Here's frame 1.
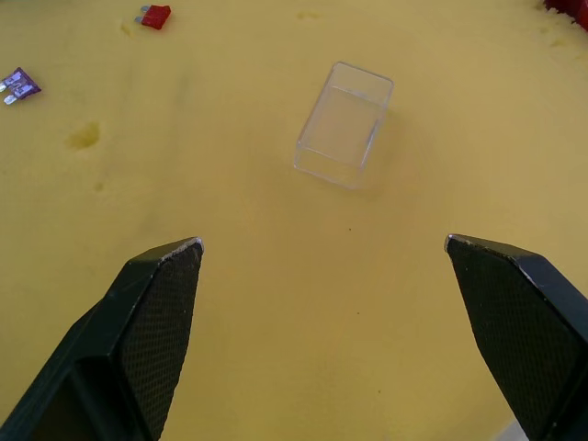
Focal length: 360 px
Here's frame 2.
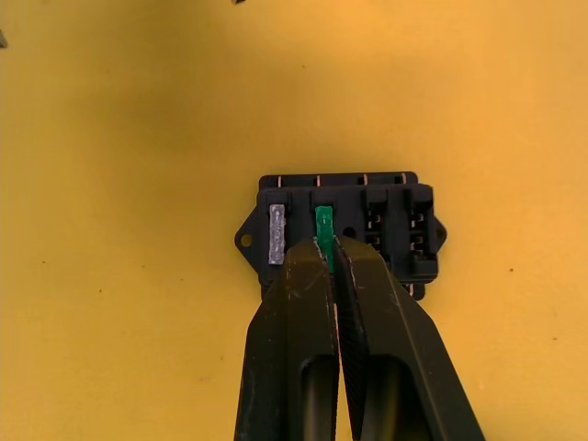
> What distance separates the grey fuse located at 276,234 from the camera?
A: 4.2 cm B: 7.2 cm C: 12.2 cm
C
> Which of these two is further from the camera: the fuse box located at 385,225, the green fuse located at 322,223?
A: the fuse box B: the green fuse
A
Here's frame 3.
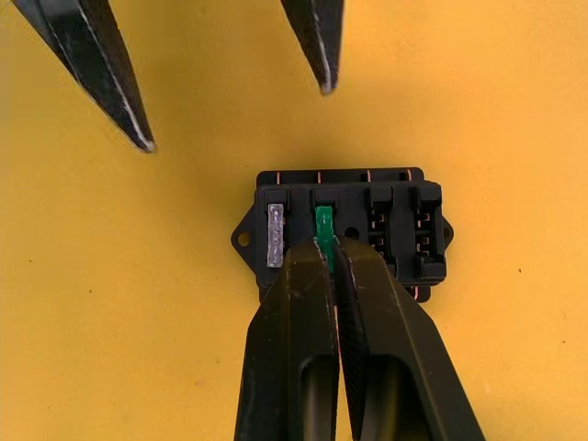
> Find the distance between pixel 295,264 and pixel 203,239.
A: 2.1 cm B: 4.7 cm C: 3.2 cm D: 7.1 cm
D
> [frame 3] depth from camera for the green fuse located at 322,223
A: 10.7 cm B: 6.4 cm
A
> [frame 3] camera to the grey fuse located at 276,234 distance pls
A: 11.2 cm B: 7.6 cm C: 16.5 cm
A
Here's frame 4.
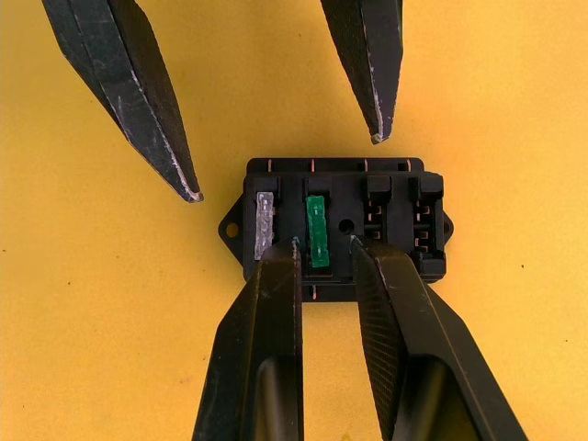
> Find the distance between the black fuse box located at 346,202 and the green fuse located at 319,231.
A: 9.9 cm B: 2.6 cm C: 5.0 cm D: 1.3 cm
D
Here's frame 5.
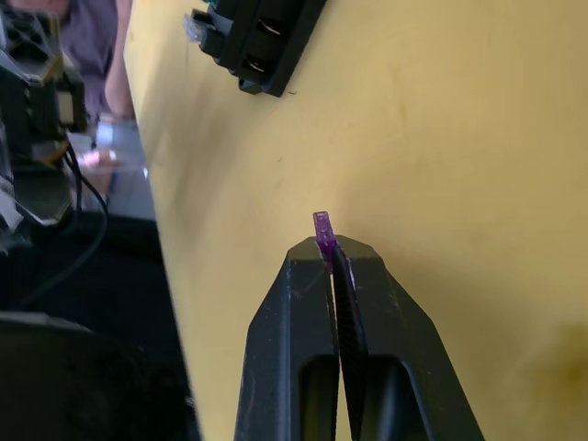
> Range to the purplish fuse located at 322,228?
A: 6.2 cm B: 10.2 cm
B
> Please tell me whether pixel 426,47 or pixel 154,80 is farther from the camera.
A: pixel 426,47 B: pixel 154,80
B
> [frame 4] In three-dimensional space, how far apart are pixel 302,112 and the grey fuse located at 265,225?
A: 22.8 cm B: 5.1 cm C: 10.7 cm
B
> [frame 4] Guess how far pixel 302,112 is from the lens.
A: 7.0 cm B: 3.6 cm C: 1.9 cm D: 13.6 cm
D
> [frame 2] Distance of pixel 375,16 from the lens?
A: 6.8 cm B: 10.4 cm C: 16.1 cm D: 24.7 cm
C
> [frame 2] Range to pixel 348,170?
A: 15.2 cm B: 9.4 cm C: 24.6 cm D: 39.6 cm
A
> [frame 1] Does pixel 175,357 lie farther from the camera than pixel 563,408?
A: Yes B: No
A
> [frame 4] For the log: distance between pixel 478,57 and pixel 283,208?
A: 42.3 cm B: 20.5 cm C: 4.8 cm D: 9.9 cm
D
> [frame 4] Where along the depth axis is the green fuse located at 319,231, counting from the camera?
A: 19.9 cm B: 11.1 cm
B
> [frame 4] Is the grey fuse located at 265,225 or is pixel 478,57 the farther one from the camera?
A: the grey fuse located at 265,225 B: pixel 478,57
B
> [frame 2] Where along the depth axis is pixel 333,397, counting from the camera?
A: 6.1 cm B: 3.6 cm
A
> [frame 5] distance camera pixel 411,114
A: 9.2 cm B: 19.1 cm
A
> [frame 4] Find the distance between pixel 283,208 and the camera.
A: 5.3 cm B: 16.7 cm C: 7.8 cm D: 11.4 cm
D
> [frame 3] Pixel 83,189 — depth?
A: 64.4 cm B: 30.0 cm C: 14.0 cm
C
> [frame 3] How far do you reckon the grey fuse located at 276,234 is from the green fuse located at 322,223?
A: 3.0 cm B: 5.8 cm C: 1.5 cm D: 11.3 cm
C
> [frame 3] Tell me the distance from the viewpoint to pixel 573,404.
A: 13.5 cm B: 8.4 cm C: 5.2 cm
A
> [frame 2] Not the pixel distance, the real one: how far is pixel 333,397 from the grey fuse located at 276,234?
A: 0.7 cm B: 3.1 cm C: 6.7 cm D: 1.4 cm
C
